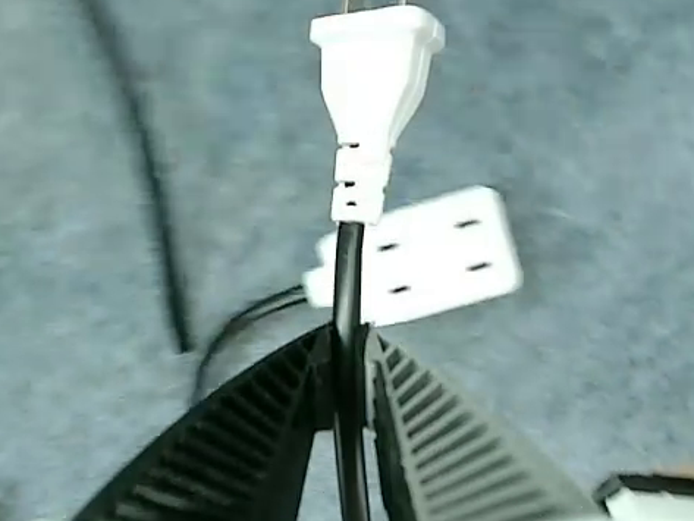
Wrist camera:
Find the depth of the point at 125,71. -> 17 cm
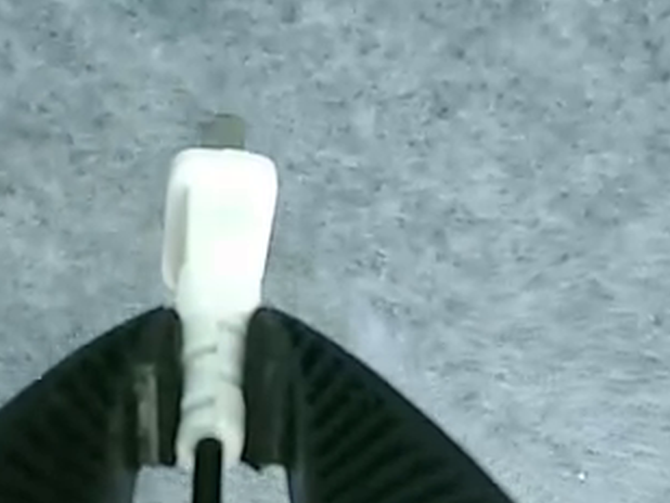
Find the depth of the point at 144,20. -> 17 cm
